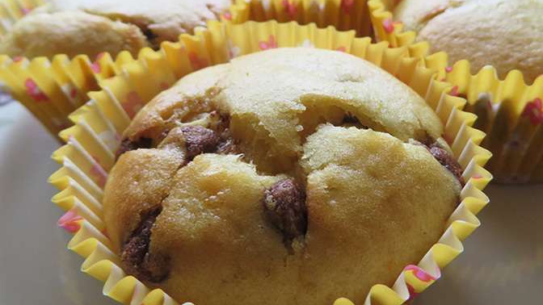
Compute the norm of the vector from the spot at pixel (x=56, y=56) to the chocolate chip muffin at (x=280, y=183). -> ~71mm.
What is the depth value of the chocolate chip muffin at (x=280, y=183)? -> ~113mm.
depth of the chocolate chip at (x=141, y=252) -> ~111mm.
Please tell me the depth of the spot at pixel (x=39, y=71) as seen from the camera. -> ~150mm.
